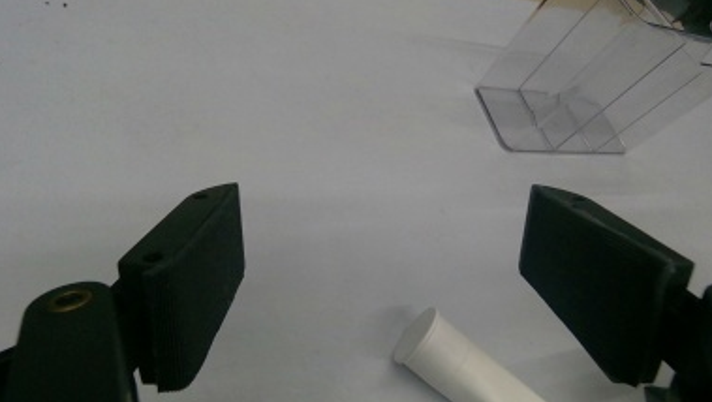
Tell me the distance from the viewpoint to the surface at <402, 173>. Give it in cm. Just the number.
22.9

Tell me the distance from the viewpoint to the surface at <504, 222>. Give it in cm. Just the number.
23.7

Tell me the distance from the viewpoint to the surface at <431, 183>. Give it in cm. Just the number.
23.3

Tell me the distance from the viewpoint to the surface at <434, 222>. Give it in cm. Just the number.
21.9

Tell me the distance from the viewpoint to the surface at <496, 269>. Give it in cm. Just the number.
21.7

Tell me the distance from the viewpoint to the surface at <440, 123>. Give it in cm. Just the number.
26.3

